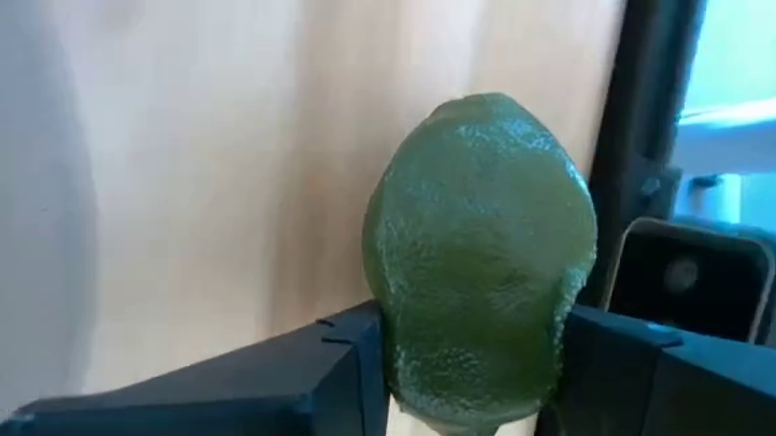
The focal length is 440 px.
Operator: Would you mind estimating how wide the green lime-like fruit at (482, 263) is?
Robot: Just about 4.6 centimetres.
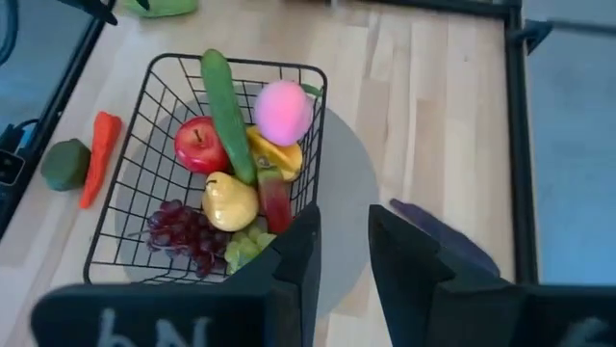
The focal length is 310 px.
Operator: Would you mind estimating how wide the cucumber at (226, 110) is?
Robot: Just about 3.5 centimetres.
